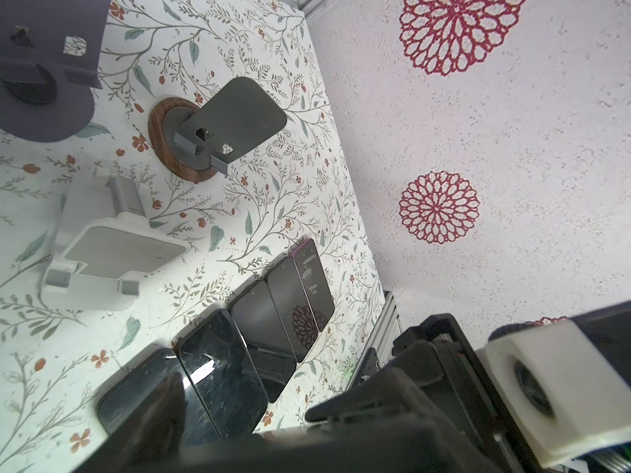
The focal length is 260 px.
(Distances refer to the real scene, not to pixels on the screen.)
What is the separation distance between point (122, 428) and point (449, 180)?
27.97 inches

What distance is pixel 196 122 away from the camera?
240 mm

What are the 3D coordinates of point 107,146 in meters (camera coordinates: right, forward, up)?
(-0.198, 0.230, 0.080)

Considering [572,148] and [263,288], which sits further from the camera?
[572,148]

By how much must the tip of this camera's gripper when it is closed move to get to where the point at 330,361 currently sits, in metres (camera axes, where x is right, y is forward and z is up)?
(0.036, 0.403, -0.167)

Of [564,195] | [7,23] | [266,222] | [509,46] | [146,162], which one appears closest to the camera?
[7,23]

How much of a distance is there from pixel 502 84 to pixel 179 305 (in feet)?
2.230

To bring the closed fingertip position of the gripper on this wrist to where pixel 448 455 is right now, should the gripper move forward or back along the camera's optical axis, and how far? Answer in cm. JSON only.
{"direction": "back", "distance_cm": 3.0}

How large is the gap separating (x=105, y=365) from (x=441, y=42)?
744 mm

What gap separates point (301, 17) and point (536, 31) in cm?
44.6

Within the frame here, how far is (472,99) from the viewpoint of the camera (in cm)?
58.6

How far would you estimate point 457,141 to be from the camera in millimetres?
621

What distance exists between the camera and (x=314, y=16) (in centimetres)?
65.1

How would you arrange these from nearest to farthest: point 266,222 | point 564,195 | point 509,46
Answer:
point 266,222 < point 509,46 < point 564,195

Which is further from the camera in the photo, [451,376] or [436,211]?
[436,211]

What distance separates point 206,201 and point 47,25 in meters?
0.192

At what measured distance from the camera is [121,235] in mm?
150

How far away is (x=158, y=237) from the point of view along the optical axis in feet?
0.536

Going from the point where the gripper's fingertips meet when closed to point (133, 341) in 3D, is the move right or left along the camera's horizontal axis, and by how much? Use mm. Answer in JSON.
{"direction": "left", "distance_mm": 158}

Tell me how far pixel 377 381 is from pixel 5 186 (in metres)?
0.285

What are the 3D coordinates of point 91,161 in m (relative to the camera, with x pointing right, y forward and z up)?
(-0.203, 0.218, 0.064)

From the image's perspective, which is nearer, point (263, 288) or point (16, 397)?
point (16, 397)

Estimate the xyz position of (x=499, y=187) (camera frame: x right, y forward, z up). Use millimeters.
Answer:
(392, 618, 100)

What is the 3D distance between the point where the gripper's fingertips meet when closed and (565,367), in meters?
0.096

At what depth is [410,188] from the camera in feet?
2.282

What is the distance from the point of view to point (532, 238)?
2.053 ft

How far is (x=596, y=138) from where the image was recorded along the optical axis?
534 mm
